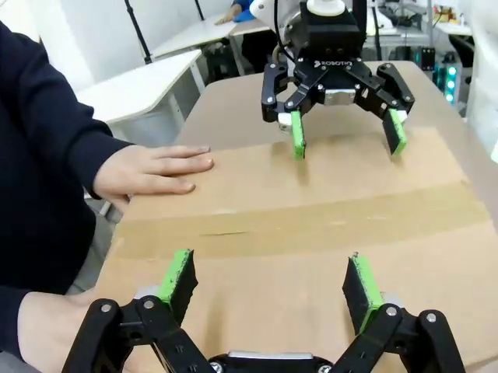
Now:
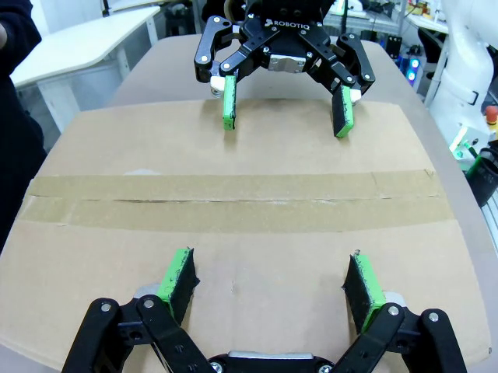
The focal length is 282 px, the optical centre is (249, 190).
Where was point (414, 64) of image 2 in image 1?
[451, 72]
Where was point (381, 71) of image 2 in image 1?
[419, 91]
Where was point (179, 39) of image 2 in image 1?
[229, 81]
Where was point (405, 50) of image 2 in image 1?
[440, 59]
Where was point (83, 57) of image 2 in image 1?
[137, 105]
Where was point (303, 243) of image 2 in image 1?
[368, 257]
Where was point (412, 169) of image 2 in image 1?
[453, 184]
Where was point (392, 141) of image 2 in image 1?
[434, 161]
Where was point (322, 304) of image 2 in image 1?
hidden
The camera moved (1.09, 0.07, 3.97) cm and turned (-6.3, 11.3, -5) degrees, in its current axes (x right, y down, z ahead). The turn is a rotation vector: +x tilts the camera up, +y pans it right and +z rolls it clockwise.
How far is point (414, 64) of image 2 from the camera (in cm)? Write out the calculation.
Match in image 1: (451, 72)
Lens distortion: too large to triangulate
Depth by eye ~ 164.7 cm
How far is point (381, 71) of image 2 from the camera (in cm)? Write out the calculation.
Match in image 1: (419, 91)
Lens distortion: too large to triangulate
Depth by eye ~ 51.8 cm
